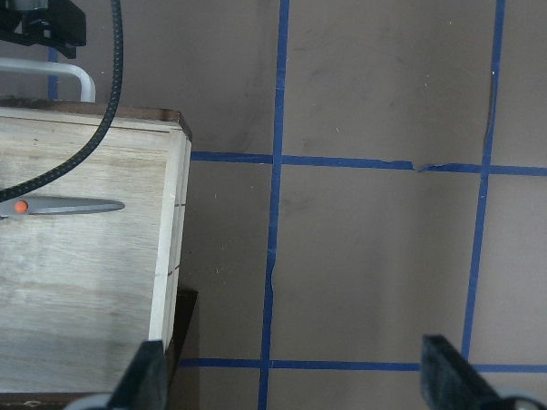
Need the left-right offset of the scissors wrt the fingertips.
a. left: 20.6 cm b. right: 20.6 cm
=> a.
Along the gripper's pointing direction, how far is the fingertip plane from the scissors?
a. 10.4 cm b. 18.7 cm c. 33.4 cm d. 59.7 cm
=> b.
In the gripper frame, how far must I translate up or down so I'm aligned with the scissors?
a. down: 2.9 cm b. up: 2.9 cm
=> b.
